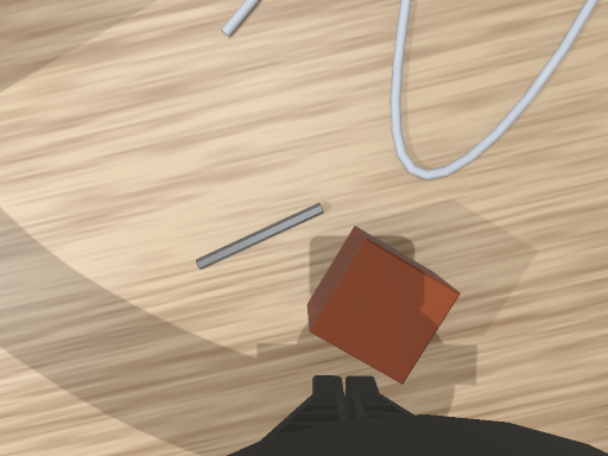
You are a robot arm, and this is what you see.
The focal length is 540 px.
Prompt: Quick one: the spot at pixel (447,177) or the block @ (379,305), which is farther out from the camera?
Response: spot at pixel (447,177)

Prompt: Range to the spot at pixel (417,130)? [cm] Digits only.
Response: 31.2

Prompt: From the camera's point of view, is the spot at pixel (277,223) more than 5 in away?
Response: yes

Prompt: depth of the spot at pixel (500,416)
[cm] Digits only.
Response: 33.4

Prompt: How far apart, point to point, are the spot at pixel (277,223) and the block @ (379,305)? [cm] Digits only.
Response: 8.1

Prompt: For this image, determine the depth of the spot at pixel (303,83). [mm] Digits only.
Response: 307

